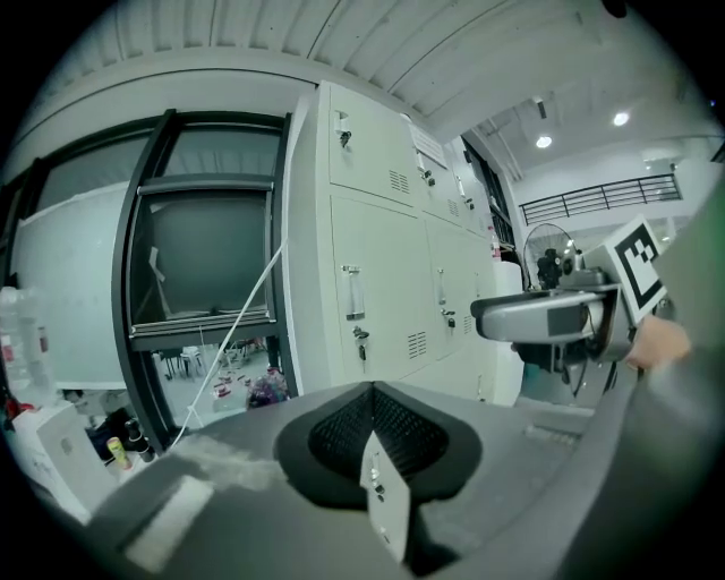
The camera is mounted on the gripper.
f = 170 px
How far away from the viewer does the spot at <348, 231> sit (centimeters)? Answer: Roughly 32.9 centimeters from the viewpoint.
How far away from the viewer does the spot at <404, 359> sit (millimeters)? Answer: It's roughly 391 millimeters from the lens.
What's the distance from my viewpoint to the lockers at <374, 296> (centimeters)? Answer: About 35.4 centimeters from the camera.
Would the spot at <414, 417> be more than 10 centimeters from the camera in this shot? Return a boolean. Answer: False
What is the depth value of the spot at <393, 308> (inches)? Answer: Estimated at 14.9 inches.
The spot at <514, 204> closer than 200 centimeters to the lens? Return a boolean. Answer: False
